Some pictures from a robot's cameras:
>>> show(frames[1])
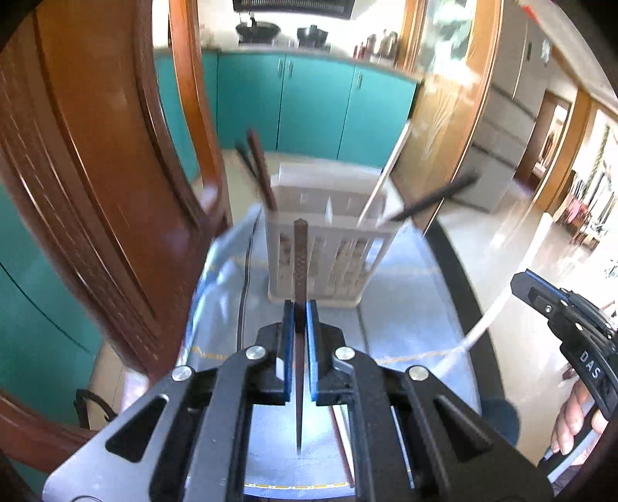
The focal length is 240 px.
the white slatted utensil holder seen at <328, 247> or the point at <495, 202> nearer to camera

the white slatted utensil holder seen at <328, 247>

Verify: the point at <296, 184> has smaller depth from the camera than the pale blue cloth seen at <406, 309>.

yes

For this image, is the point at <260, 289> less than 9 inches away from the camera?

no

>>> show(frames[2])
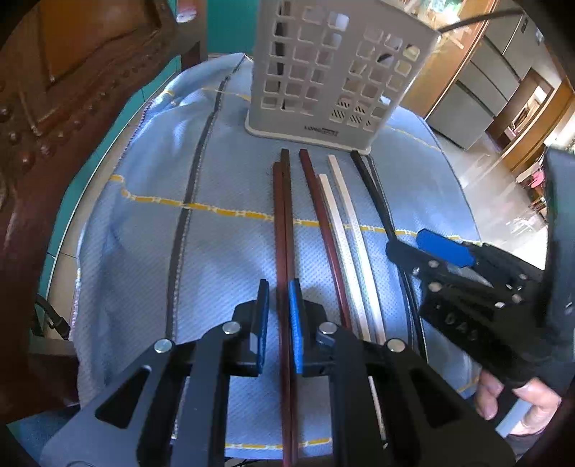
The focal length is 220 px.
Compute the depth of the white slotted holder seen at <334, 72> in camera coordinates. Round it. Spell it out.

five inches

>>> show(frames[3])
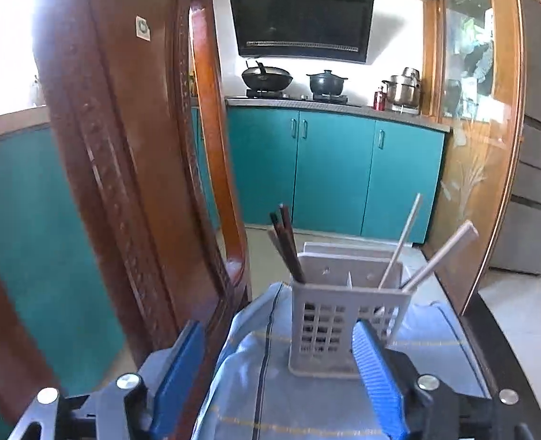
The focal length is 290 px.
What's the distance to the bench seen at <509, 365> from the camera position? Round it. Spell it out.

thirty-one inches

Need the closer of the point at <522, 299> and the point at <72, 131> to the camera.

the point at <72, 131>

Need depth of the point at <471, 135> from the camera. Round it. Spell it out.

forty-seven inches

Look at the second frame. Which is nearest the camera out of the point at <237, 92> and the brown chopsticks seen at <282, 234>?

the brown chopsticks seen at <282, 234>

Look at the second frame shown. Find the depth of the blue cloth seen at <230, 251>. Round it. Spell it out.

six inches

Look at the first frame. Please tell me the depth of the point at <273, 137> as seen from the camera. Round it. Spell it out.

sixty inches

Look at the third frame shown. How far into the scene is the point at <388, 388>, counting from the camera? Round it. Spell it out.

three inches

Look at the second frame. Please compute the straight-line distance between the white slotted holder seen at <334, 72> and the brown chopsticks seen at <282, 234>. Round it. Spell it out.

five inches

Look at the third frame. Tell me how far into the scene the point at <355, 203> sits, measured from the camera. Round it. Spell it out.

sixty-seven inches

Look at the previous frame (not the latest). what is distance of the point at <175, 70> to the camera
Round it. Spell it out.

thirty-five inches

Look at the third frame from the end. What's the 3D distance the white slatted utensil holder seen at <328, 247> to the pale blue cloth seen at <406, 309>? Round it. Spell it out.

eight inches

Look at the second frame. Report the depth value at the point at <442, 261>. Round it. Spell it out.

four inches

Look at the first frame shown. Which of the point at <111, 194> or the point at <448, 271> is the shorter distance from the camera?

the point at <111, 194>

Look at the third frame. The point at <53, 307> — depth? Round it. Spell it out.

twenty-one inches

